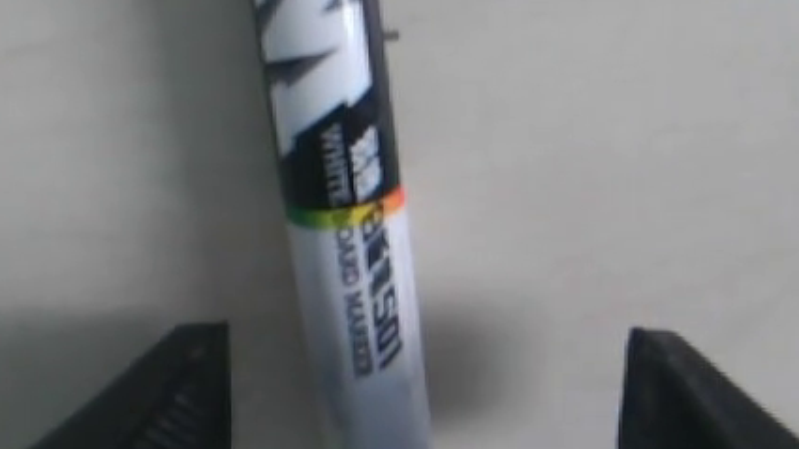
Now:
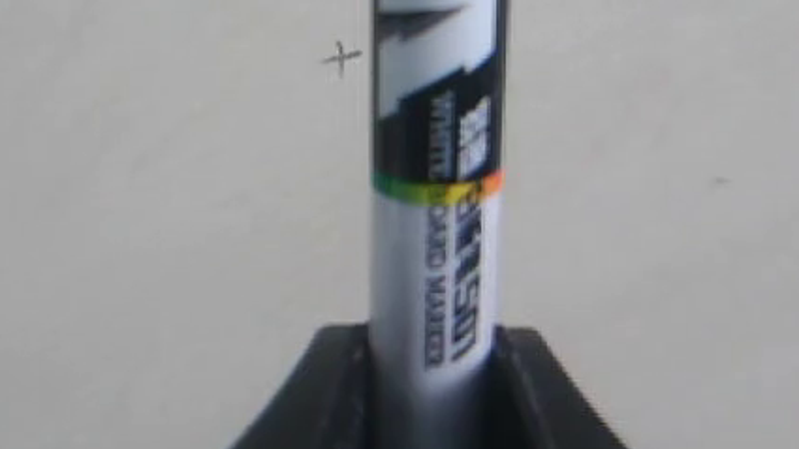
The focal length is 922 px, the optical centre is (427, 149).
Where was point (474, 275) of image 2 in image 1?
moved
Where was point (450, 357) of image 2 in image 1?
moved
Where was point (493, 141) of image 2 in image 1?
moved
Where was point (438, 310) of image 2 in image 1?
moved
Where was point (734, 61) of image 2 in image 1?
out of view
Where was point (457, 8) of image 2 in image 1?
moved
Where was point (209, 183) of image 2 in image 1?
[13, 169]
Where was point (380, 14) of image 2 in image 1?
moved
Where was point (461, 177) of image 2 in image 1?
moved
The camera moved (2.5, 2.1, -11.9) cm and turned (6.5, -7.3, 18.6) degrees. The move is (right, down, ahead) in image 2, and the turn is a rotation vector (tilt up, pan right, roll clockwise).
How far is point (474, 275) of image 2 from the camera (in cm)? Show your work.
Same point in image 1: it moved, so can't triangulate
Depth by eye: about 10.1 cm
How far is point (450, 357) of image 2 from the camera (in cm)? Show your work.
Same point in image 1: it moved, so can't triangulate
Depth by eye: about 10.2 cm
